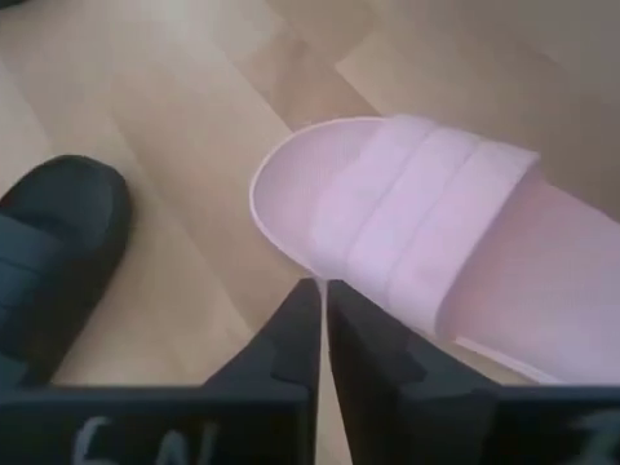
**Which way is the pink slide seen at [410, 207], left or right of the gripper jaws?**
right

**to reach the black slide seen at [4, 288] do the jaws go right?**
No.

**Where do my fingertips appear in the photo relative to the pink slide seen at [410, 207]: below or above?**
Below.

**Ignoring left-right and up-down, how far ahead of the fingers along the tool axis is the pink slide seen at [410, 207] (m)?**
0.077

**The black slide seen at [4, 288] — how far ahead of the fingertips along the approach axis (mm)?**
102

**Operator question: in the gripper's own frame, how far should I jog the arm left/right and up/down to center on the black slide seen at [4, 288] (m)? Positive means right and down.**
-0.165, 0.053

